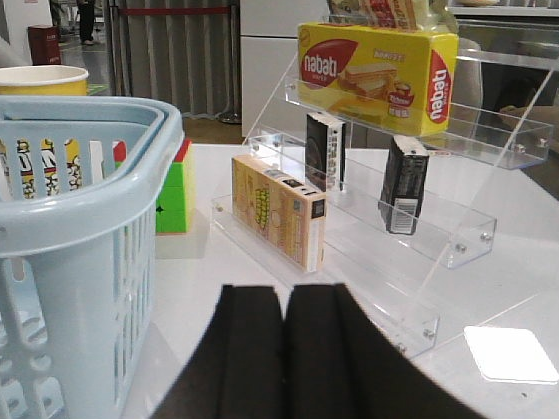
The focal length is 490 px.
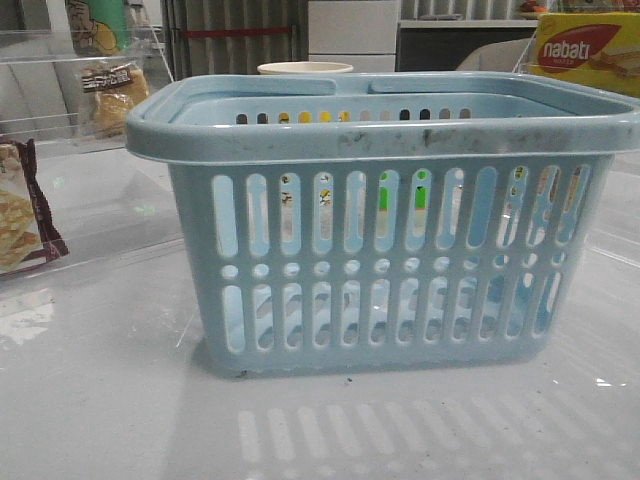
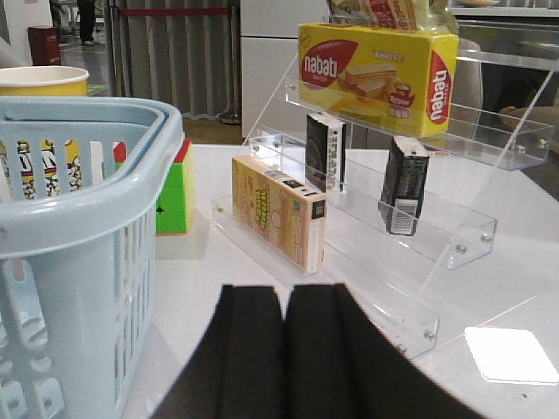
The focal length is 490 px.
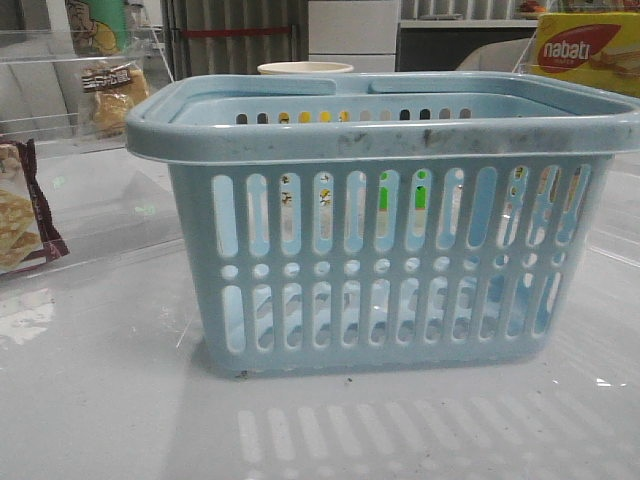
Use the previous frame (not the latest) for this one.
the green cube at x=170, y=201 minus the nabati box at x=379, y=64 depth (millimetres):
98
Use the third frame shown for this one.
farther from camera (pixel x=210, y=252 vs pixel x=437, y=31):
pixel x=210, y=252
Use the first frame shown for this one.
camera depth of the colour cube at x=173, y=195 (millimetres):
567
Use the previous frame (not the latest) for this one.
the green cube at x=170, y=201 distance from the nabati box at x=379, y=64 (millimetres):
276
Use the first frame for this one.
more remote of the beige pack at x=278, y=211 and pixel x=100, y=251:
beige pack at x=278, y=211
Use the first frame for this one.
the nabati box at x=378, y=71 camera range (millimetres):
475
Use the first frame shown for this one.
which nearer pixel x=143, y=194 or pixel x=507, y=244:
pixel x=143, y=194
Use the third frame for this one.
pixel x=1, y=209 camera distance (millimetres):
201
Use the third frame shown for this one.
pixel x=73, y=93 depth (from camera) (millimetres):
535
